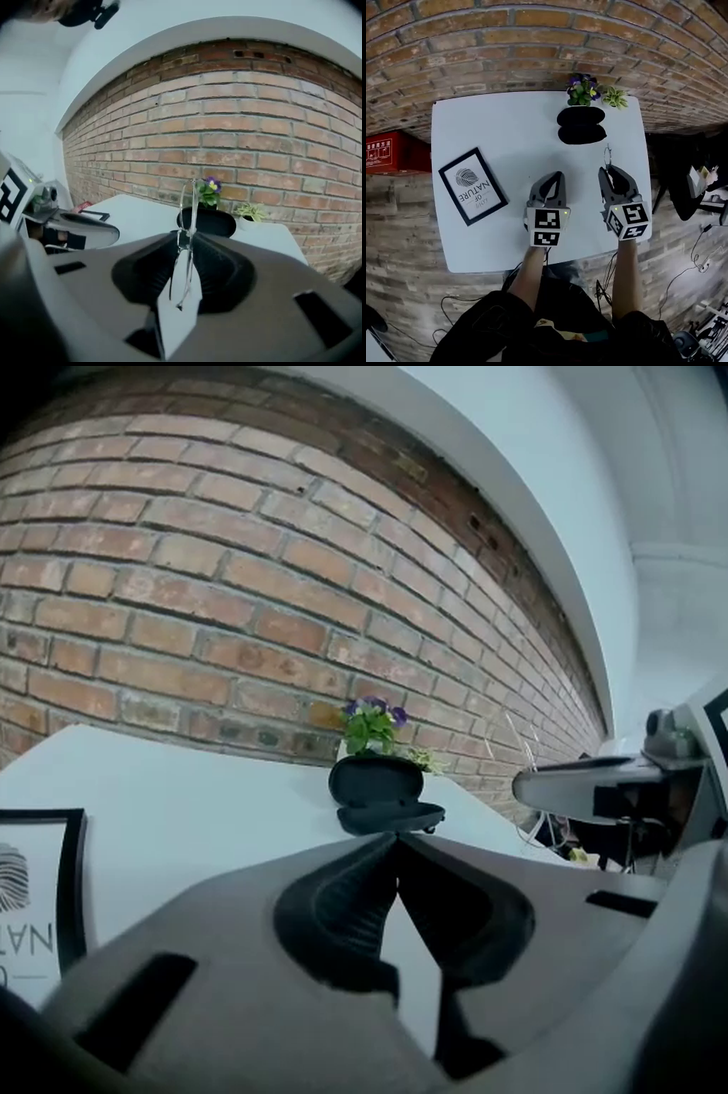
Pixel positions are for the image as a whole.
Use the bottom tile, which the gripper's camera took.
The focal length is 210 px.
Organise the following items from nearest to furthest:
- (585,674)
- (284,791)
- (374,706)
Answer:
(284,791) < (374,706) < (585,674)

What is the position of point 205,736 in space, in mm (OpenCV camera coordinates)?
(-252, 10, 308)

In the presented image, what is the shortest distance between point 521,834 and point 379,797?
0.996 ft

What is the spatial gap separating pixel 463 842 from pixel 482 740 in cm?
39.0

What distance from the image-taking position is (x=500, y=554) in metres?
0.39

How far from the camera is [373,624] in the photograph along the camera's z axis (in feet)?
1.16

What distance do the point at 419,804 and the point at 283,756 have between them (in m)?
0.25

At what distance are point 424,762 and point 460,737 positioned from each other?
18.6 centimetres

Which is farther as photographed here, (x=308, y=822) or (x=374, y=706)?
(x=374, y=706)

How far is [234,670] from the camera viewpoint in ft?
0.98

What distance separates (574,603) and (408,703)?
0.68m

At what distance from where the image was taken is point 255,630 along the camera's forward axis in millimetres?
290

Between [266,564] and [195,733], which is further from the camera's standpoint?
[195,733]

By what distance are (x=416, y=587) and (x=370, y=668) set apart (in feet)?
0.60

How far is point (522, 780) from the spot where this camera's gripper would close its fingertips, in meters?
0.09

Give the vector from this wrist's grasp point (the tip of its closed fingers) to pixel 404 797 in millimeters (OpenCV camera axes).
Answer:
(41, 58, 228)

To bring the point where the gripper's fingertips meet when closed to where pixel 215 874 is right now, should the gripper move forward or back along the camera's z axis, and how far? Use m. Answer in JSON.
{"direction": "forward", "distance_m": 0.033}

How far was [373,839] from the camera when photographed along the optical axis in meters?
0.10

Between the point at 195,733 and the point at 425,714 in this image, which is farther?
the point at 425,714

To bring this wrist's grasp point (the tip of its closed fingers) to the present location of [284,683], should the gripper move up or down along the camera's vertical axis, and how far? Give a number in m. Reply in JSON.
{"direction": "up", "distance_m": 0.125}

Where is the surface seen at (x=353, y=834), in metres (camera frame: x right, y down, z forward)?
(-0.015, 0.126, 0.246)

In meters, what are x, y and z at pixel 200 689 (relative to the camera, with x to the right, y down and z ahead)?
(-0.248, -0.059, 0.286)

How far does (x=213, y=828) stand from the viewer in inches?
7.28

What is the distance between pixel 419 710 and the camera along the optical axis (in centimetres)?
45.2

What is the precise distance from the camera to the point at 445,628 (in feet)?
1.34

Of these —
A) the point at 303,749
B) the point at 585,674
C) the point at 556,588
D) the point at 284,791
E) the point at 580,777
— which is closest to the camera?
the point at 580,777

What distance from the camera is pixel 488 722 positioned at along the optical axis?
565mm
